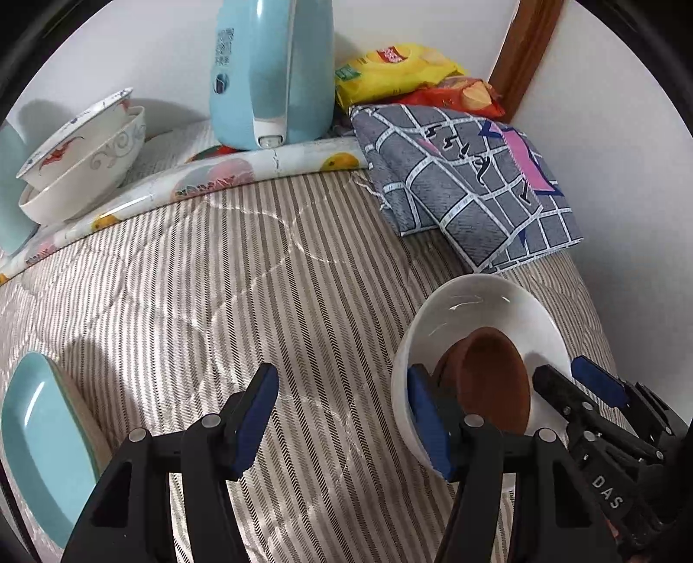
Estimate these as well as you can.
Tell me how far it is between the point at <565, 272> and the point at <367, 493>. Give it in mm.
330 mm
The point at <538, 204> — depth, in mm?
231 mm
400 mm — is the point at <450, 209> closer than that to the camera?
yes
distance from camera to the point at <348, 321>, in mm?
182 mm
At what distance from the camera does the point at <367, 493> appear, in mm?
133 mm
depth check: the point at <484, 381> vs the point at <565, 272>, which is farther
the point at <565, 272>
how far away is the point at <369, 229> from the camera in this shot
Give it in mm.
222 mm
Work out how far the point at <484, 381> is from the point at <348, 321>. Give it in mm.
98 mm
